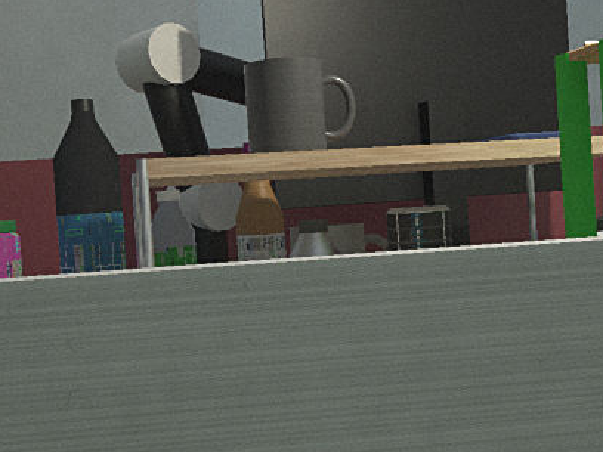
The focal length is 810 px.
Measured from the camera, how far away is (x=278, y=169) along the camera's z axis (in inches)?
28.22

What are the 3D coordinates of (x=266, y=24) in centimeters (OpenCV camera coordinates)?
(-4.5, -26.2, 105.2)

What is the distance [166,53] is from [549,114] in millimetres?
583

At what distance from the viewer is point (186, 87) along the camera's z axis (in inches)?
48.56

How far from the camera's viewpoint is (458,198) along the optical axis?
1138mm

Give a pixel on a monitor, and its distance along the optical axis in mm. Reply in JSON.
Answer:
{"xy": [421, 77], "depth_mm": 1145}

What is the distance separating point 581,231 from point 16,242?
0.64m

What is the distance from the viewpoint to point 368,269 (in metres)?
0.32

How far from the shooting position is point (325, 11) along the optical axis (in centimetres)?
108.6

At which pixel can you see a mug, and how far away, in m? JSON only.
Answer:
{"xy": [290, 105], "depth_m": 0.832}

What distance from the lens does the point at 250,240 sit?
1.00 metres

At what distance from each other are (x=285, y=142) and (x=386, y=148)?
0.13 meters

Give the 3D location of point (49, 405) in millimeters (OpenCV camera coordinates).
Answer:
(-97, 69, 314)

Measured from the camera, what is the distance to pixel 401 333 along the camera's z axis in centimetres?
32.3

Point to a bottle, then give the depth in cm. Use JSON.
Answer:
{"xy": [87, 197], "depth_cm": 107.6}

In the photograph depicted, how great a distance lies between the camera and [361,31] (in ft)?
3.63
